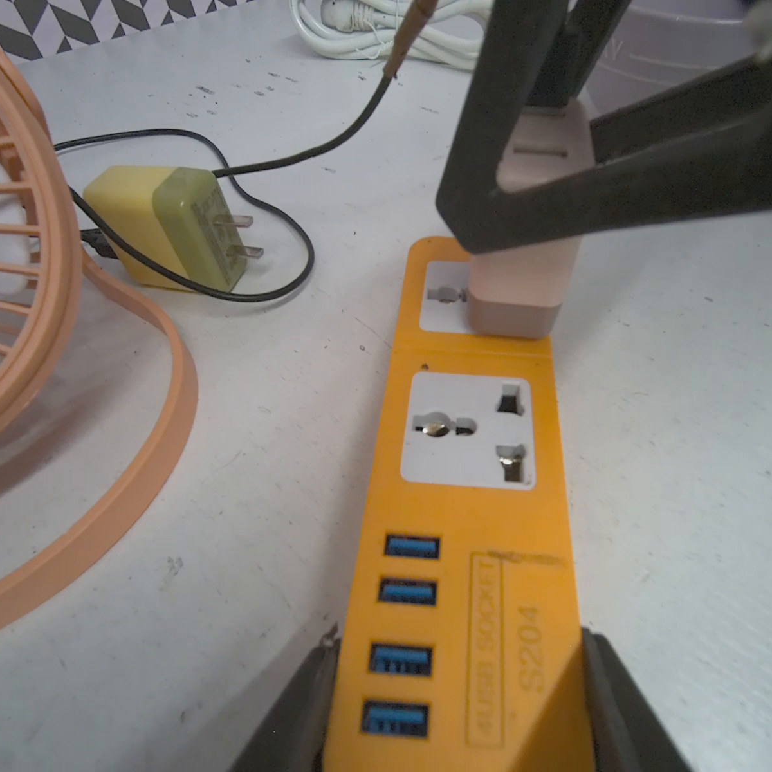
Does the power strip at (x=462, y=666) sit sideways between the yellow plug at (x=161, y=204) and the image's left edge?
Answer:
no
After mirroring the image left-to-right, would the yellow plug at (x=161, y=204) sit to the left or right of the power strip at (x=462, y=666)?
Answer:
right
If a second camera were placed far out along the first camera's view direction, facing back at it, which object would it see as closer, the power strip at (x=462, y=666) or the yellow plug at (x=161, y=204)?
Answer:
the yellow plug
Would the yellow plug at (x=161, y=204) lead if the power strip at (x=462, y=666) and the yellow plug at (x=161, y=204) got reeled in toward the camera together?
Answer:
no
